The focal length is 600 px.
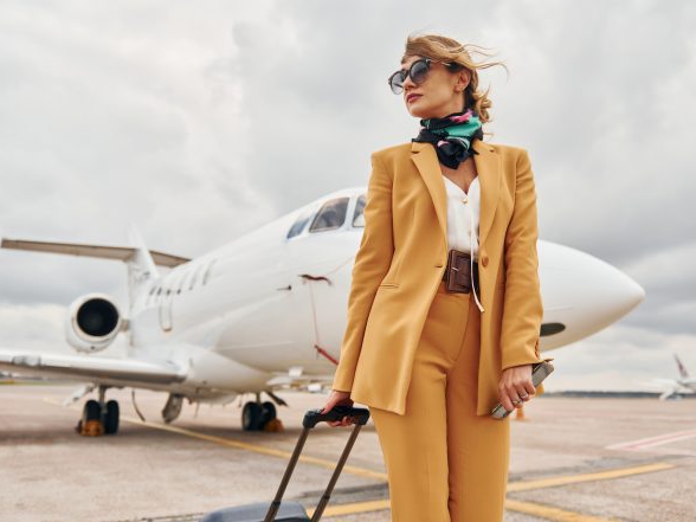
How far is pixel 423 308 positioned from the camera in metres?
1.80

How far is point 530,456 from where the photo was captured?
24.6 feet

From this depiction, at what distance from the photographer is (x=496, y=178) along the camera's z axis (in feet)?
6.59

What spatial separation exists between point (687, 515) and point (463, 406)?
3255 millimetres

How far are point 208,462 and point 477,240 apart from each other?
19.4ft

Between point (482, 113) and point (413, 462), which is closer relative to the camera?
point (413, 462)

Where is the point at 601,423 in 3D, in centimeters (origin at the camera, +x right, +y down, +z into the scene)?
(643, 411, 1513)

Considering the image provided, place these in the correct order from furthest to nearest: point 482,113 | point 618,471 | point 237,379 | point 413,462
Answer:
point 237,379, point 618,471, point 482,113, point 413,462

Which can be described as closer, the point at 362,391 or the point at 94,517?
the point at 362,391

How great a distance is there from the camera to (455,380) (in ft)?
6.08

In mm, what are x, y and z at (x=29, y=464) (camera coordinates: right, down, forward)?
(-3556, 2270, 6713)

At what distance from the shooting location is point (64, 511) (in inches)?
170

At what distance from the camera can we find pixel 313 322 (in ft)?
22.0

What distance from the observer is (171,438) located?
33.4ft

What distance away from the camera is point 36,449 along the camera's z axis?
26.9 feet

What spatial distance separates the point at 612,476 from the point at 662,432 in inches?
277

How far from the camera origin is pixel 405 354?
1.78 m

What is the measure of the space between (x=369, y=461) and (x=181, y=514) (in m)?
3.34

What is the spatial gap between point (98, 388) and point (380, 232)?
10.5m

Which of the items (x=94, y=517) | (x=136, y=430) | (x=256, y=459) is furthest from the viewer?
(x=136, y=430)

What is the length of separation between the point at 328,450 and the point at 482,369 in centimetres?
706

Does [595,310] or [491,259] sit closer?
[491,259]

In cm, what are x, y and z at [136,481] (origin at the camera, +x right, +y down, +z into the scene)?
(-196, 204, 557)
